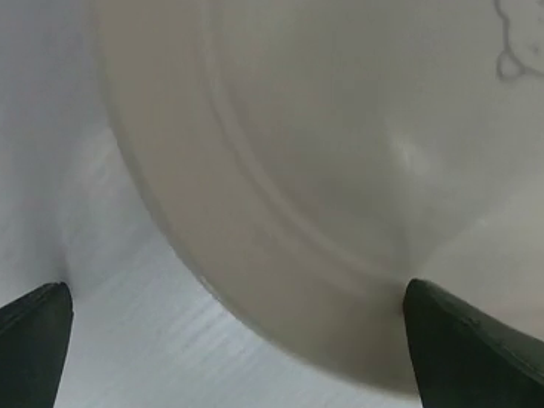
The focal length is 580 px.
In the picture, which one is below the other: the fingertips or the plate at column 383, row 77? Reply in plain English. The fingertips appear below the plate at column 383, row 77 in the picture.
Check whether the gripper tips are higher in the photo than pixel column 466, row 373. Yes.
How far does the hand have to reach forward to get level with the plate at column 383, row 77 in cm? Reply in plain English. The along-axis distance from the fingertips to the plate at column 383, row 77 works out to 3.0cm.
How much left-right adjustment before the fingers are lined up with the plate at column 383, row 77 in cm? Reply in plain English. The lateral offset of the plate at column 383, row 77 from the gripper fingertips is 3.4cm right.
